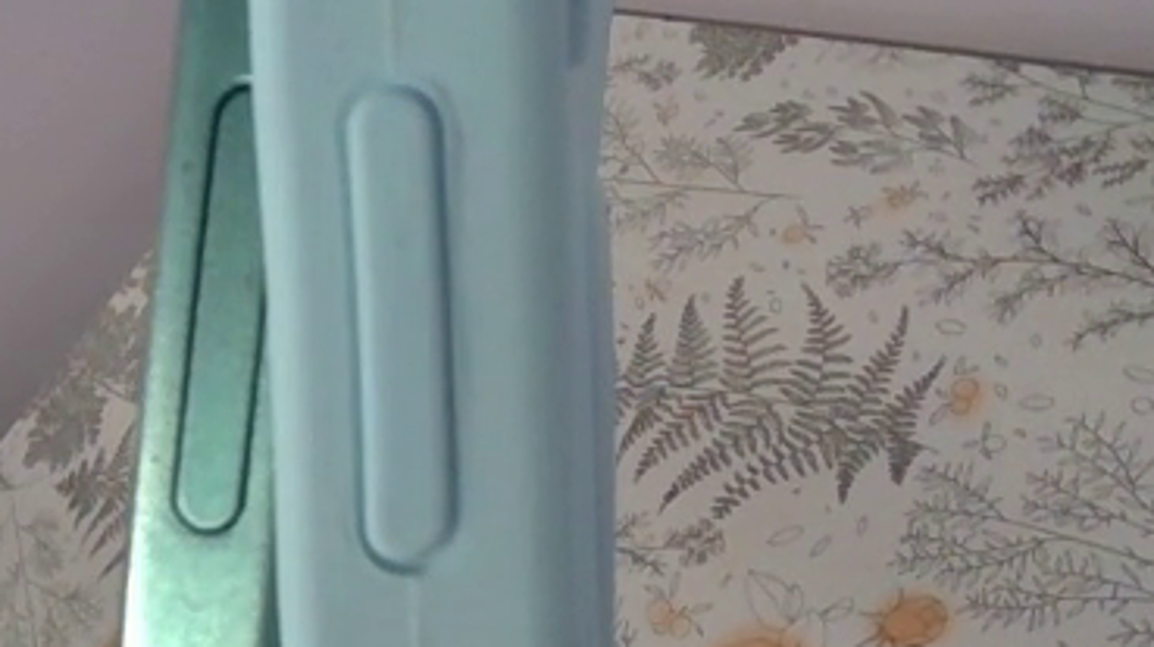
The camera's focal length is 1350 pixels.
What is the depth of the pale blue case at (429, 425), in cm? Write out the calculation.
True size ≈ 1.3 cm
Opposite edges: (273, 425), (608, 425)
Apparent size = 608 − 273 = 335 px
Depth = focal length × true size ÷ apparent size = 1350 × 1.3 ÷ 335 = 5.2 cm
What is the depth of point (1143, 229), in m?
0.442
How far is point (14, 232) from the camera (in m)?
0.757
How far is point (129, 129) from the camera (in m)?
0.784
